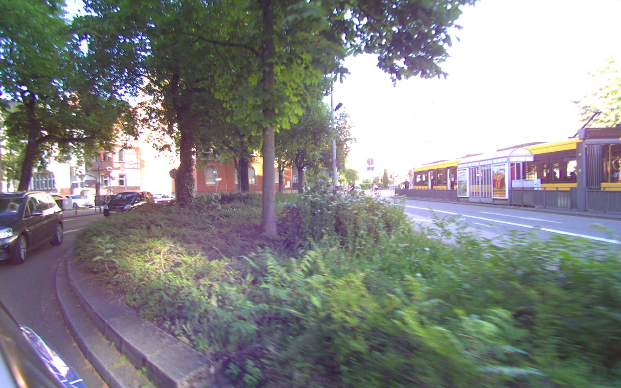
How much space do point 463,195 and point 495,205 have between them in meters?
4.18

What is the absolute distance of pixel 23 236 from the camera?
751 cm

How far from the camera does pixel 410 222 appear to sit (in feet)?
23.4

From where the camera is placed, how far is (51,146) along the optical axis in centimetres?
2028

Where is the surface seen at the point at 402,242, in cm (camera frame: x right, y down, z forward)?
(176, 87, 585)

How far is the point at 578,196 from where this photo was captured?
503 inches

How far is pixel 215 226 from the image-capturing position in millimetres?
6809

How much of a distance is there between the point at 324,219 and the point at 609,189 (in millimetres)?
11794

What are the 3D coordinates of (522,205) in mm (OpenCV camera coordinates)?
(10720, 618, 15938)

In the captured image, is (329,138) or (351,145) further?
(351,145)

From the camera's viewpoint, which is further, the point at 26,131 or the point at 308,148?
the point at 26,131

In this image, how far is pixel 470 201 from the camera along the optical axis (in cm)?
2075

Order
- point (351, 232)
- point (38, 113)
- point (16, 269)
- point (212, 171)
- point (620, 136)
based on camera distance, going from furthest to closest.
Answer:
point (212, 171), point (38, 113), point (620, 136), point (16, 269), point (351, 232)

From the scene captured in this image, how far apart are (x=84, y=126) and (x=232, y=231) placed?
824 inches

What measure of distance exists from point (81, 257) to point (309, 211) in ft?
14.6

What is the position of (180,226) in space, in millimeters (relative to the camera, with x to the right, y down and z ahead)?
(-2619, 683, 6740)

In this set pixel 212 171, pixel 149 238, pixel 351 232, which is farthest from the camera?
pixel 212 171

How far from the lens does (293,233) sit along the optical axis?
5.81 meters

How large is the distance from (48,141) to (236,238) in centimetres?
2028

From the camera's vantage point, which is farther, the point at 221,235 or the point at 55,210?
the point at 55,210

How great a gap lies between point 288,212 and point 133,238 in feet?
9.07

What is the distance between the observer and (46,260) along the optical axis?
7.56 meters

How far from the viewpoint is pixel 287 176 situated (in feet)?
164
